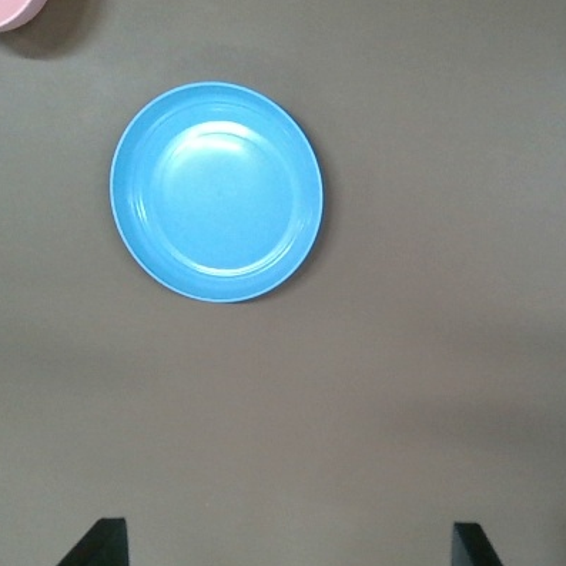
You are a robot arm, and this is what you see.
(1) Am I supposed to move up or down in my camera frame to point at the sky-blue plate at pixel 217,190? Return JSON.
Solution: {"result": "up"}
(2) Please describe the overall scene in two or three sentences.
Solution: A round, glossy blue plate rests on a plain greyish-brown surface, with light reflecting off its face. Part of a pink object is visible in the upper left corner. Two dark gripper fingers enter the view from the bottom edge.
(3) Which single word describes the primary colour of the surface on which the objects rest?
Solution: Grey
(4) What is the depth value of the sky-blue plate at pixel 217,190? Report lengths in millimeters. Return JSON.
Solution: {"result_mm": 523}
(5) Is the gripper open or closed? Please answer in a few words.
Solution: The gripper is open.
